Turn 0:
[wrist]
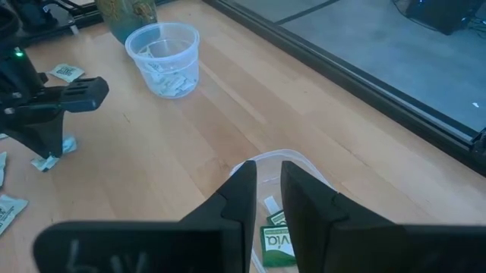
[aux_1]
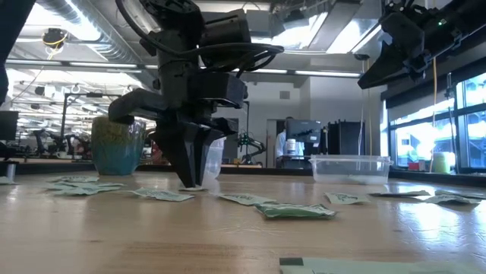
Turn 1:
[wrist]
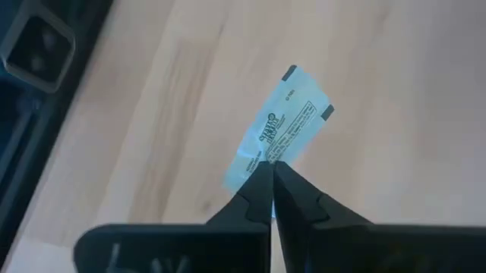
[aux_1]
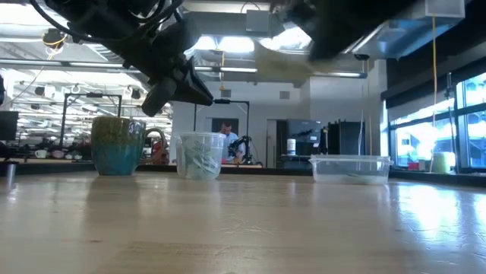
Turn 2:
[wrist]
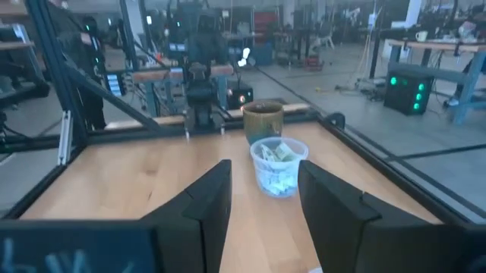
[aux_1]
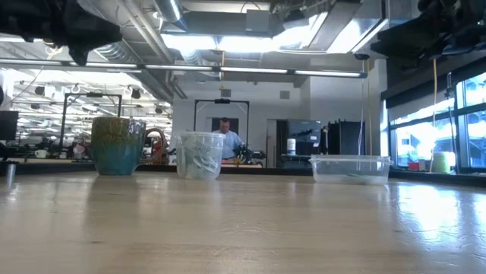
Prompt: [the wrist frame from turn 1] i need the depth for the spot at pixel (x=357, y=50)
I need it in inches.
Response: It's roughly 8.8 inches from the lens.

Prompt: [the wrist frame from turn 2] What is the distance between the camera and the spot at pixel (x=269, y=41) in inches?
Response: It's about 202.4 inches away.

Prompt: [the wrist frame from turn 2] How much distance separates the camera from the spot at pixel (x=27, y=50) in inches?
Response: Around 140.2 inches.

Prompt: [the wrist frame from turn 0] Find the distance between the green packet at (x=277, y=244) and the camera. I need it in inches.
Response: Approximately 9.9 inches.

